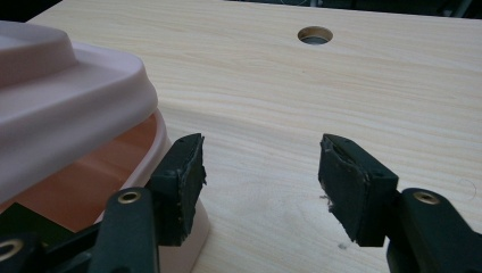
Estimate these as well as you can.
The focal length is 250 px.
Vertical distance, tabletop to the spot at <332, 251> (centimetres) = 0
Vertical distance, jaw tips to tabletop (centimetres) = 11
